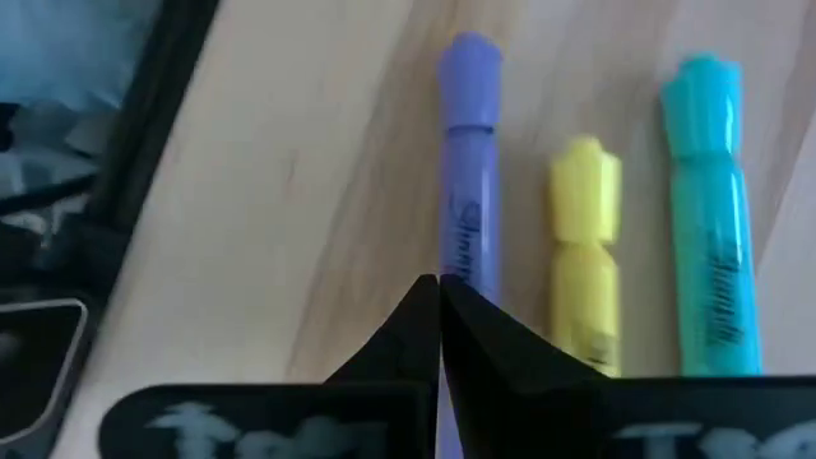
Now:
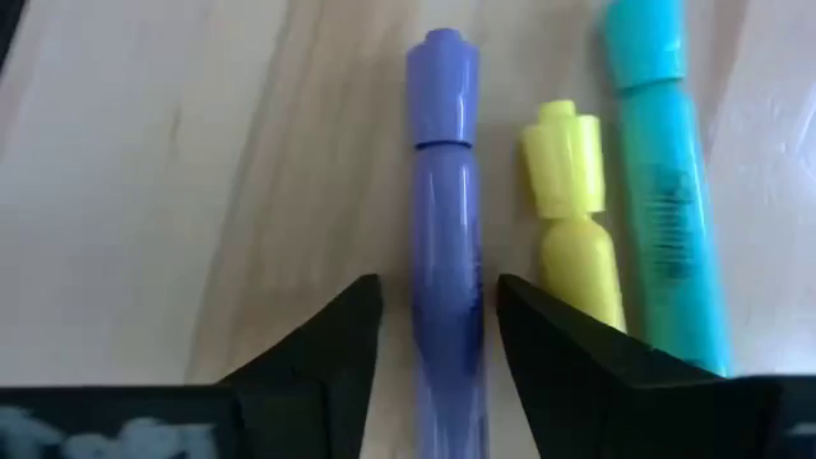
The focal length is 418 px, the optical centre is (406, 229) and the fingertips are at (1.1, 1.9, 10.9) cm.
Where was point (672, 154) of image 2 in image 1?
[721, 225]
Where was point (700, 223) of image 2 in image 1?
[751, 295]
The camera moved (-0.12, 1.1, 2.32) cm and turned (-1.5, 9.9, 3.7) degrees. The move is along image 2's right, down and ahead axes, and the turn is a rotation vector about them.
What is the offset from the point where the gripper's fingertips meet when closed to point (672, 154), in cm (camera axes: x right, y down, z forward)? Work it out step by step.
Same point in image 1: (721, 225)
Lens distortion: small
With the camera's turn undone = (721, 225) rotated by (1.5, -9.9, -3.7) degrees = (619, 199)
Shift in x = 619 - 672 = -53 px
Pixels from centre = 619 - 406 = 213 px
Depth = (focal length * move right - pixels from centre * move ahead) / shift = (418 * (-0.12) - 213 * 2.32) / (-53) = (-50.16 - 494.16) / (-53) = -544.32 / (-53) = 10.3 cm
Right of the camera = (x - centre x) * depth / focal length = (672 - 406) * 10.3 / 418 = 6.6 cm
Down from the camera = (y - centre y) * depth / focal length = (154 - 229) * 10.3 / 418 = -1.8 cm
Offset = (right, down, depth) - fingertips = (6.6, -1.8, 10.3) - (1.1, 1.9, 10.9) = (5.5, -3.7, -0.6) cm
Would closing now pinch that exact spot? no
